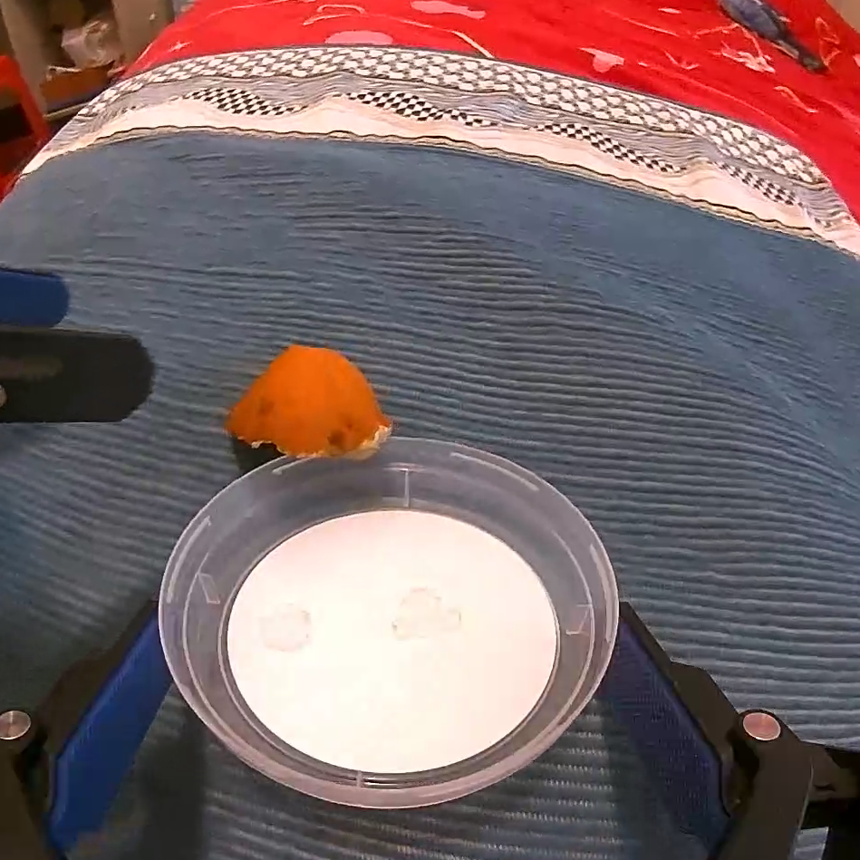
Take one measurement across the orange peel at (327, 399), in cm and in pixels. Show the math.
True span ≈ 3.1 cm
Edge pixels: (282, 454), (355, 366)
Span in the image = √((355 − 282)² + (454 − 366)²) = 114 px
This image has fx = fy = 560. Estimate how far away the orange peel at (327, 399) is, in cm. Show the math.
Distance from the camera = focal length × true span ÷ span in the image = 560 × 3.1 ÷ 114 = 15.2 cm
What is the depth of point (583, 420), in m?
0.169
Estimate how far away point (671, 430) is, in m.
0.164
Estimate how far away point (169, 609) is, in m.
0.110
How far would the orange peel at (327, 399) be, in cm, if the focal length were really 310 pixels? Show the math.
Distance from the camera = focal length × true span ÷ span in the image = 310 × 3.1 ÷ 114 = 8.4 cm
